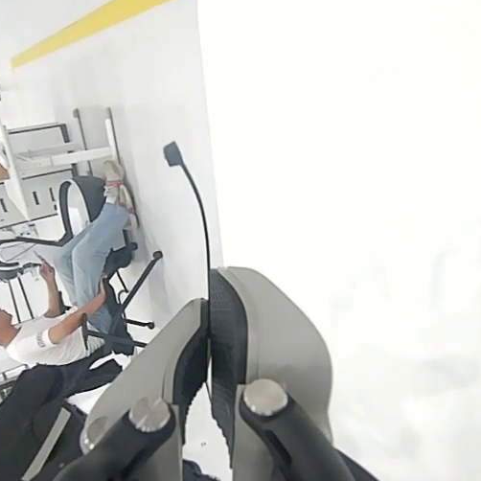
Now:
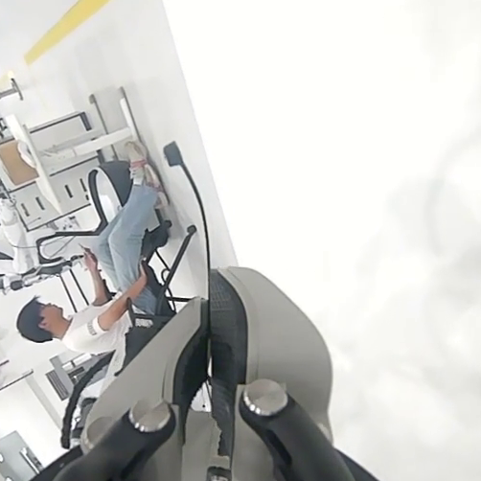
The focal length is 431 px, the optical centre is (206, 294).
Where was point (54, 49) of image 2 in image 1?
[42, 58]
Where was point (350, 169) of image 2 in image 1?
[351, 216]
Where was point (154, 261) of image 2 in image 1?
[115, 280]
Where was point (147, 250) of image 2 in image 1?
[109, 269]
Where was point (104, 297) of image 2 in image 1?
[58, 310]
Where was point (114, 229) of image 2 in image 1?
[80, 242]
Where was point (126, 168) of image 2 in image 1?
[101, 185]
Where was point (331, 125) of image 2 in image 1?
[339, 175]
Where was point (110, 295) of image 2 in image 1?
[64, 308]
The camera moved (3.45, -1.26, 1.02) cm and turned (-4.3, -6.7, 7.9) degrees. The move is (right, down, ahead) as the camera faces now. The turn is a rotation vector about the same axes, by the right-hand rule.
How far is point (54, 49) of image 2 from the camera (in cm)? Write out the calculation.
Match in image 1: (42, 58)
Lens distortion: small
Corrected for the turn = (42, 58) rotated by (4.3, 6.7, -7.9) degrees = (59, 47)
Parallax in x = 59 - 54 = 5 px, too small to triangulate
Depth by eye ≈ 320.6 cm
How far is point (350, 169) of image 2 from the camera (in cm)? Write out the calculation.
Match in image 1: (351, 216)
Lens distortion: small
Corrected for the turn = (351, 216) rotated by (4.3, 6.7, -7.9) degrees = (397, 153)
Parallax in x = 397 - 350 = 47 px
Pixels from centre = 397 - 206 = 191 px
Depth = (focal length · move right - pixels from centre · move ahead) / parallax = (431 · 3.45 - 191 · 1.02) / 47 = (1486.95 - 194.82) / 47 = 1292.13 / 47 = 27.5 cm
